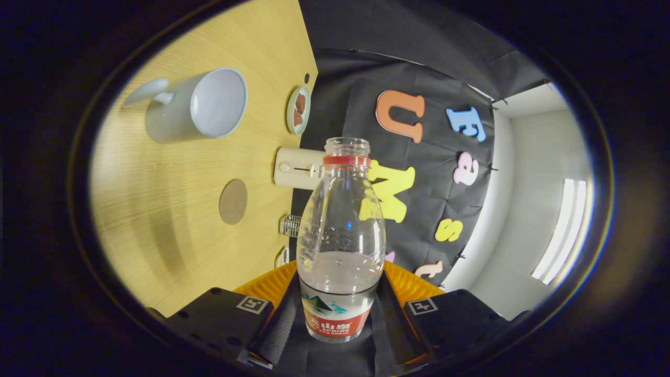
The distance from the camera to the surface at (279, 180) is 0.462m.
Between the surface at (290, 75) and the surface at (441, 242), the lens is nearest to the surface at (290, 75).
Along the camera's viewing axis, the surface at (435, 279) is 1.186m out.
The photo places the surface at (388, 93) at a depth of 0.753m.
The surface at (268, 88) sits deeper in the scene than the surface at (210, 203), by 0.081m.
